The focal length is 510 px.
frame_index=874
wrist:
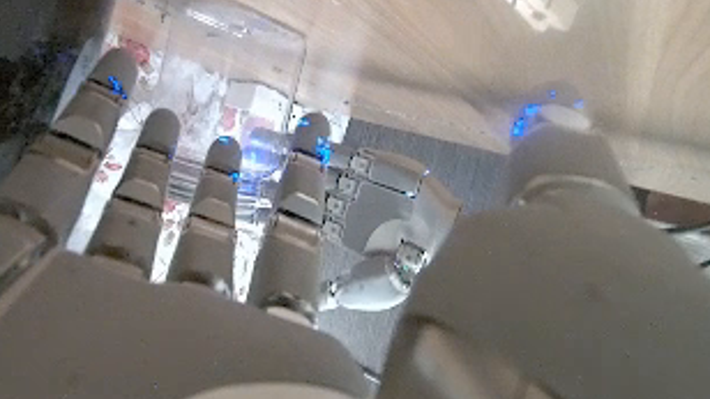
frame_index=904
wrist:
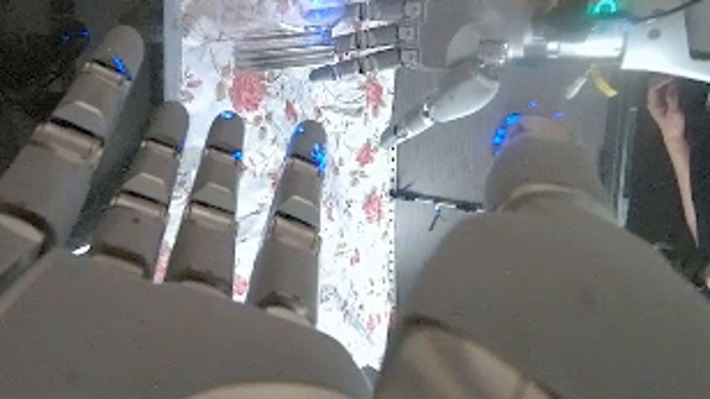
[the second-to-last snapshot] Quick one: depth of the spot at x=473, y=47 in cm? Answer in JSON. {"answer_cm": 28.3}
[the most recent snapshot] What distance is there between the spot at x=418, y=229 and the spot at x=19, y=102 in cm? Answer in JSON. {"answer_cm": 223.1}
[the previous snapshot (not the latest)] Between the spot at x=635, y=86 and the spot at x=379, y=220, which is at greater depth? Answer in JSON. {"answer": "spot at x=379, y=220"}
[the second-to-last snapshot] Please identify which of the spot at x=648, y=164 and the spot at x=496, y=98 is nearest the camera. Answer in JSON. {"answer": "spot at x=496, y=98"}
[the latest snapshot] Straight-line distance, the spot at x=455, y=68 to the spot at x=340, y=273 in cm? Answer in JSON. {"answer_cm": 68.2}
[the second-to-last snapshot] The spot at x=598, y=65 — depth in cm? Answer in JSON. {"answer_cm": 26.4}
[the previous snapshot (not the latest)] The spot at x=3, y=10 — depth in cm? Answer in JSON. {"answer_cm": 13.6}
